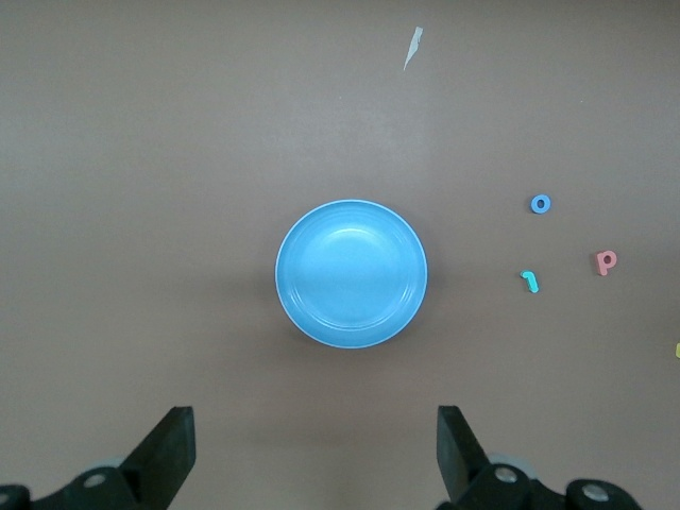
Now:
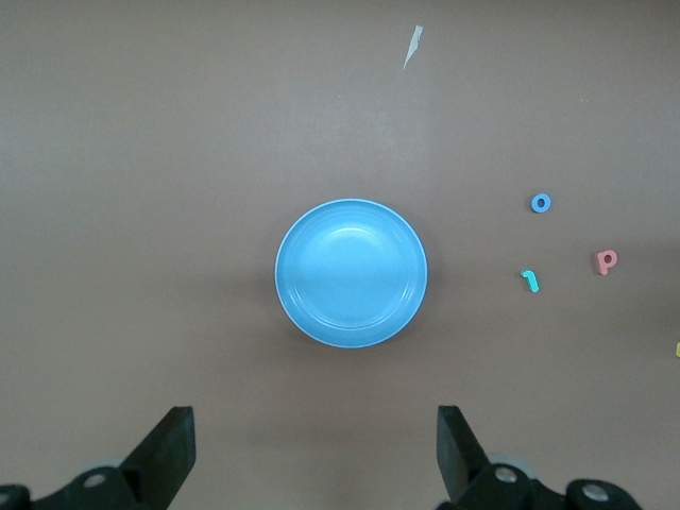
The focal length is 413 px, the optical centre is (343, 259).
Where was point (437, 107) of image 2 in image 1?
[437, 109]
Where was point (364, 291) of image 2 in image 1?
[365, 292]
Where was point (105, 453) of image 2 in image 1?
[104, 453]
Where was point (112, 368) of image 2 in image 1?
[112, 368]
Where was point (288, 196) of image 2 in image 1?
[288, 196]
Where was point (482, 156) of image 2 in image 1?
[482, 157]
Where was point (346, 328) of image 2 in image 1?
[347, 329]
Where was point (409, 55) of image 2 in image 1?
[409, 57]
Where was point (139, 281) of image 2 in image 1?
[140, 281]
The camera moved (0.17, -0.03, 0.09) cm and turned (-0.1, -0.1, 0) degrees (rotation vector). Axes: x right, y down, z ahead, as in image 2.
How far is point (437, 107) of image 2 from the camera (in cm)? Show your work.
In image 1: (437, 109)
Lens distortion: small
With the camera's turn undone = (437, 109) rotated by (0.1, 0.1, 0) degrees = (438, 108)
Disparity in x = 438 - 437 = 1 px, too small to triangulate
Depth by eye ≈ 52.5 cm
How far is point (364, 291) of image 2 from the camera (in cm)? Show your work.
In image 1: (365, 292)
Lens distortion: small
With the camera's turn undone = (365, 292) rotated by (0.1, 0.1, 0) degrees = (366, 291)
Disparity in x = 366 - 364 = 2 px, too small to triangulate
Depth by eye ≈ 55.6 cm
